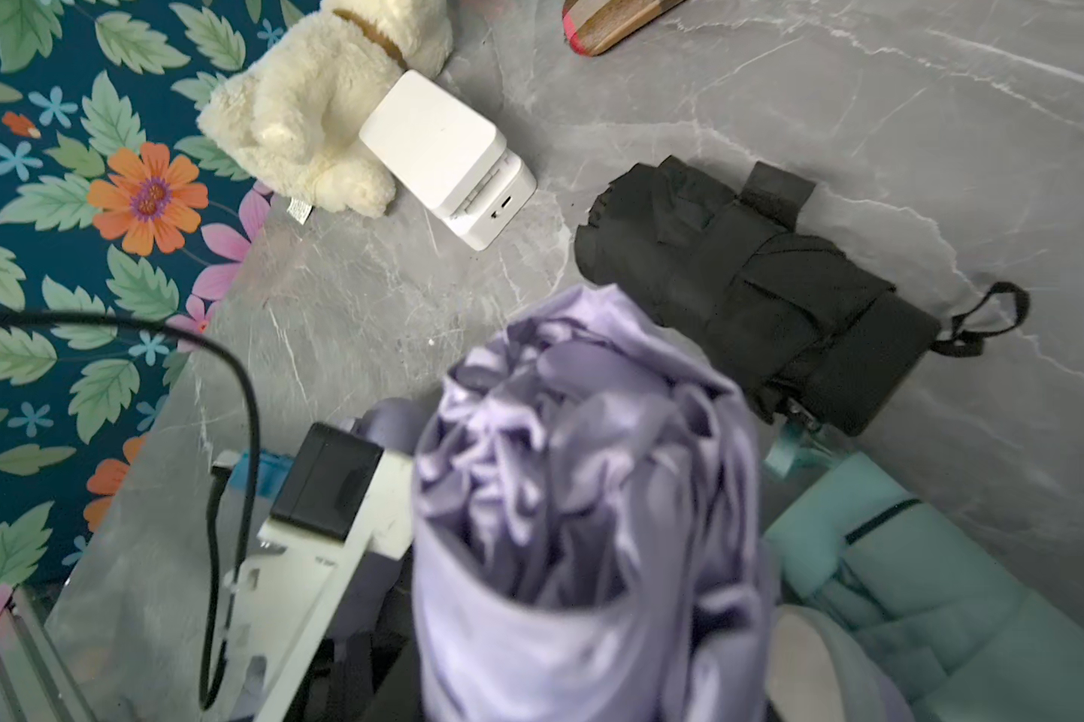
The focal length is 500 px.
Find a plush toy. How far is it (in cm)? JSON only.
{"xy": [287, 113], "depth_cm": 35.4}
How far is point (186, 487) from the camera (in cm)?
41.4
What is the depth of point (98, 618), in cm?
40.0
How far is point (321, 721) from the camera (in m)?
0.161
